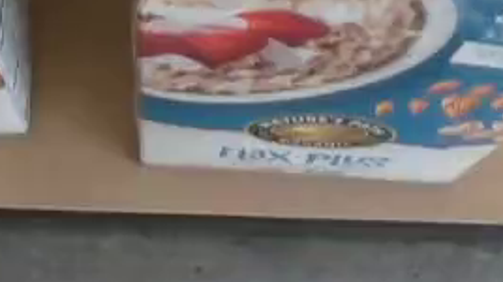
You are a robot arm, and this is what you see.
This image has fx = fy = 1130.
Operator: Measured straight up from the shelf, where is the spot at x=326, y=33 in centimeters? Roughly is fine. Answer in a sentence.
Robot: Its height is 17 cm.
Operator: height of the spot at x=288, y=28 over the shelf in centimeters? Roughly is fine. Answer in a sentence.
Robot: It's 17 cm up.
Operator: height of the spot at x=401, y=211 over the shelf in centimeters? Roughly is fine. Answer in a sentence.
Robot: It's 0 cm up.
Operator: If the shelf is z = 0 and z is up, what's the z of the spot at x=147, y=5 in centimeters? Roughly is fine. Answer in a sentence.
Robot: It's 19 cm up.
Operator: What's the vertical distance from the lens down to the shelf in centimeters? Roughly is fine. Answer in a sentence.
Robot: The camera is at 46 cm.
